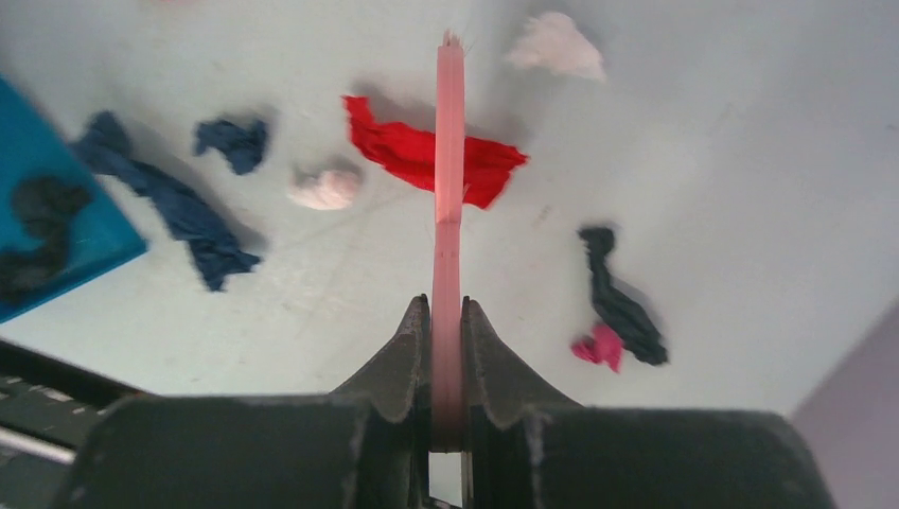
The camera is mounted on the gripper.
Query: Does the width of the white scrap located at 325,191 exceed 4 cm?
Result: No
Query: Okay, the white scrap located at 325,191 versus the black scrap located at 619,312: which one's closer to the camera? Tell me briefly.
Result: The white scrap, by the look of it.
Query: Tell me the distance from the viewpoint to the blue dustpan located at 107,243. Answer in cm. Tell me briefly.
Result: The camera is 30.1 cm from the blue dustpan located at 107,243.
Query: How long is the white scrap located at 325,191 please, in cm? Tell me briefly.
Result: I'd say 4.7 cm.
